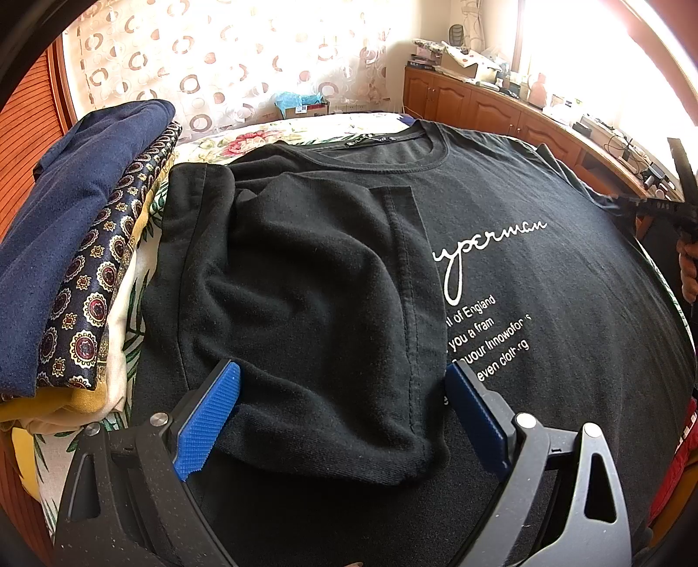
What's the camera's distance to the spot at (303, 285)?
132 mm

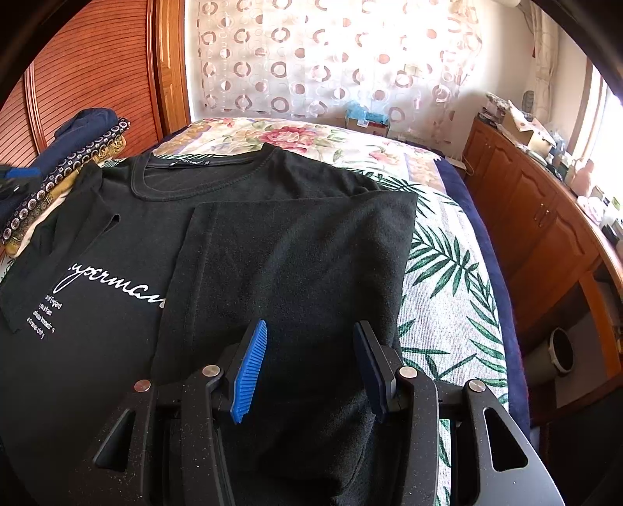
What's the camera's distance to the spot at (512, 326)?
408 mm

